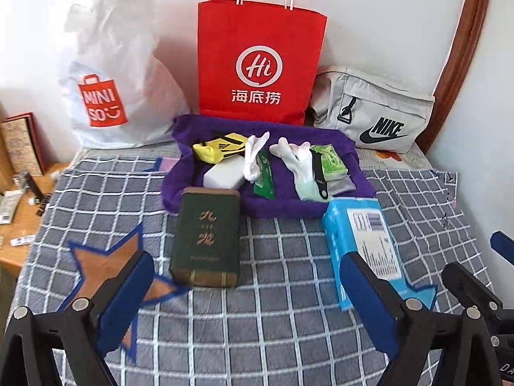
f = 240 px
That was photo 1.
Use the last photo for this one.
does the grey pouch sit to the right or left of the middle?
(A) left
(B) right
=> (B)
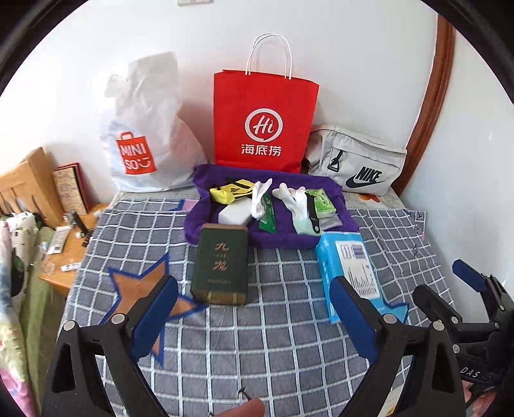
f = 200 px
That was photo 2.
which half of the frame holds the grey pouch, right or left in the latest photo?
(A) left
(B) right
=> (B)
